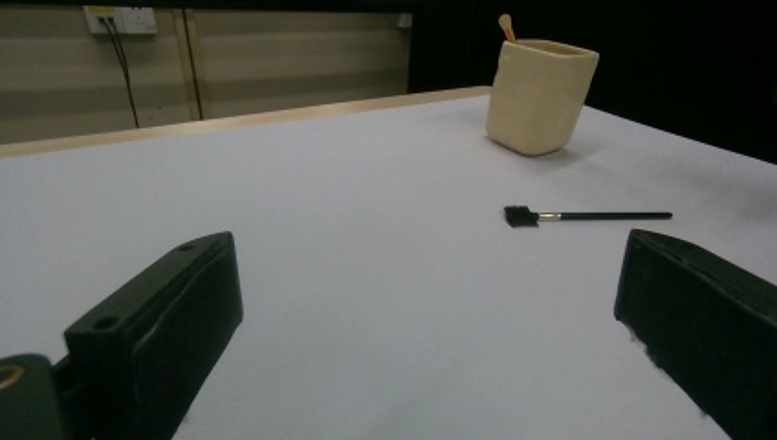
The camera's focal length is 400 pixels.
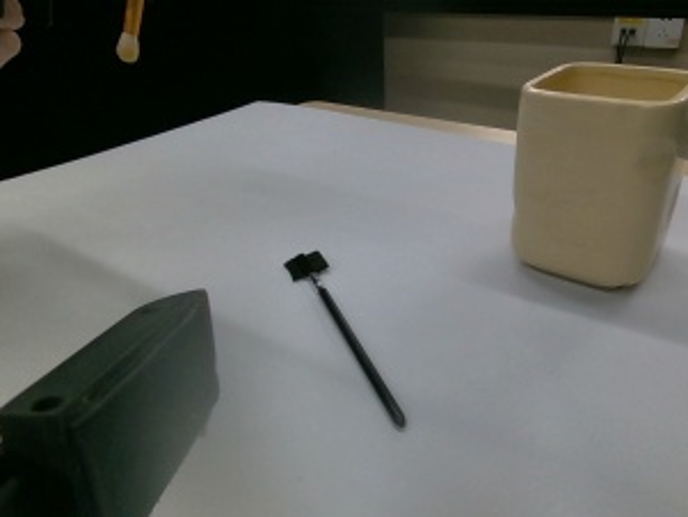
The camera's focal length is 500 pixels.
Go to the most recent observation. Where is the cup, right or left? right
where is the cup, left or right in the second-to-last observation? right
